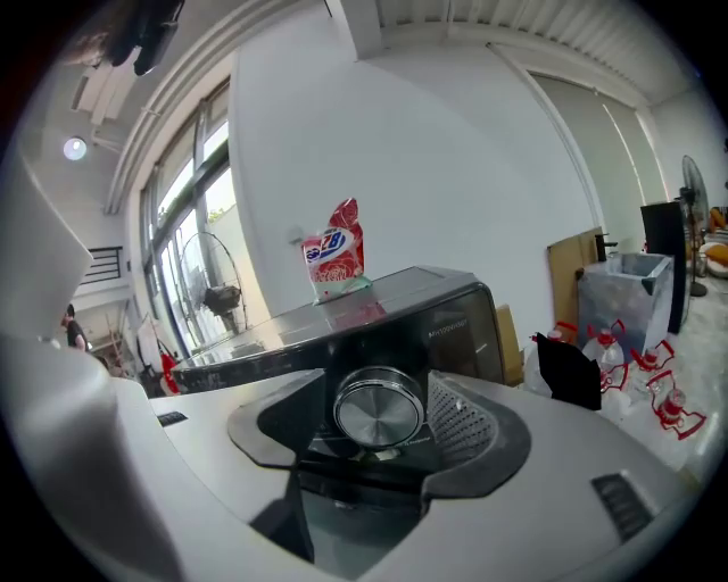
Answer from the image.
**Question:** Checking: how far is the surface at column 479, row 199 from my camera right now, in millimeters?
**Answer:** 743

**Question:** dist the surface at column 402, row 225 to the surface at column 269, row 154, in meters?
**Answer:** 1.008

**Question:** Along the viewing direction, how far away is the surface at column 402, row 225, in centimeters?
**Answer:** 82.9

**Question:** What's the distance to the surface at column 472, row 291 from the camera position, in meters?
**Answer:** 0.110

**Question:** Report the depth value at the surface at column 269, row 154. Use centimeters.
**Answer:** 85.6

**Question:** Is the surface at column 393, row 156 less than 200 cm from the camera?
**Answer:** yep

